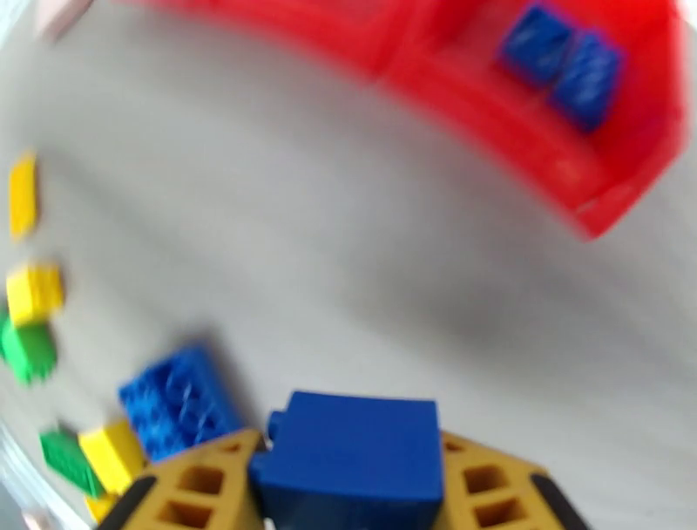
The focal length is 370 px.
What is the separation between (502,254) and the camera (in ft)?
0.54

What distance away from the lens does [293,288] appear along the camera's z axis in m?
0.17

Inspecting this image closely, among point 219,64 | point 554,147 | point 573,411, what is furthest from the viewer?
point 219,64

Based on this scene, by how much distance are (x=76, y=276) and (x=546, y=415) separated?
29.8 centimetres

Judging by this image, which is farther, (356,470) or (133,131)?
(133,131)

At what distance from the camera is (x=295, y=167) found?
6.92 inches

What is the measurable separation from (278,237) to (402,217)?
0.06 meters

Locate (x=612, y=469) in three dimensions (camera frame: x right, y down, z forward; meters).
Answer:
(0.170, 0.128, 0.150)

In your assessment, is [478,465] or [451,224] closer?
[478,465]

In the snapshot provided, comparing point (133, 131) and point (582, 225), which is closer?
point (582, 225)

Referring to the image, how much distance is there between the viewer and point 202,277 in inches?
7.08

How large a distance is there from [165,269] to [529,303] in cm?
19.0

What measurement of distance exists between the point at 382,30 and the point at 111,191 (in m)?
0.18

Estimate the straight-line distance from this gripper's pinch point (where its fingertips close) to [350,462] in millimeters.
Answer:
23

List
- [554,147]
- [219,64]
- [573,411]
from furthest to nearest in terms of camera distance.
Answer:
[219,64]
[573,411]
[554,147]

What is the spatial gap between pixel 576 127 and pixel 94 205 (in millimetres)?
296

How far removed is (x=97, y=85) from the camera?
19.5cm

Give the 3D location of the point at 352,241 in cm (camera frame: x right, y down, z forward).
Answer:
(0.3, -1.3, 17.2)

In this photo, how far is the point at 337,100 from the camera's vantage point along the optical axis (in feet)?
0.57

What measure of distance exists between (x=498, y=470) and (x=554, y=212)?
14.1cm

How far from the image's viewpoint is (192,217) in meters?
0.18

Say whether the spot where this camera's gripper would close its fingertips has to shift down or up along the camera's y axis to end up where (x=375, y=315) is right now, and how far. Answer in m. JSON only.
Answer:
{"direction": "up", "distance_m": 0.027}

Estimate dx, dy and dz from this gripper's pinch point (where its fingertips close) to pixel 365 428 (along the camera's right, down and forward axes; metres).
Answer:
(0.002, -0.012, -0.012)

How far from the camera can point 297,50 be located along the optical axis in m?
0.18

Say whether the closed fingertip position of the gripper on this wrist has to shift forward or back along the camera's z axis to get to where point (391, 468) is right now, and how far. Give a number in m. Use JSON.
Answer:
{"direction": "back", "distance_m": 0.024}

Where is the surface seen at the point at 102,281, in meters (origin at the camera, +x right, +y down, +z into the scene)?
(-0.151, 0.008, 0.188)

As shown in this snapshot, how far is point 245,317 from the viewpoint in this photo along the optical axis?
0.18m
